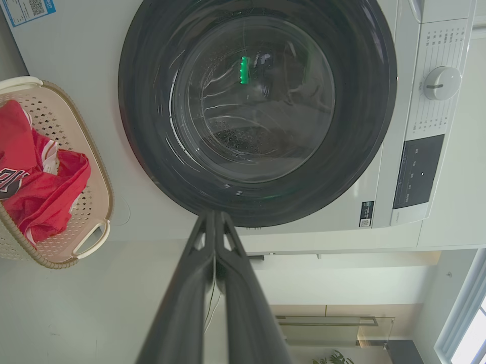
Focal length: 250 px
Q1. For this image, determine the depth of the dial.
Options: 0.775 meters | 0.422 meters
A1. 0.422 meters

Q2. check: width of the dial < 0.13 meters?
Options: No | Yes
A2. Yes

